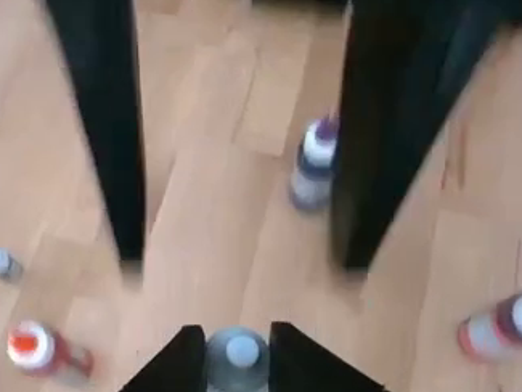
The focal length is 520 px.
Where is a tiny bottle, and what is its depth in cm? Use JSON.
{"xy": [44, 355], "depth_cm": 33.7}
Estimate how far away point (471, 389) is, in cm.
39.2
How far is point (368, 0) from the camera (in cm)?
11.5
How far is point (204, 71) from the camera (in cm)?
51.1
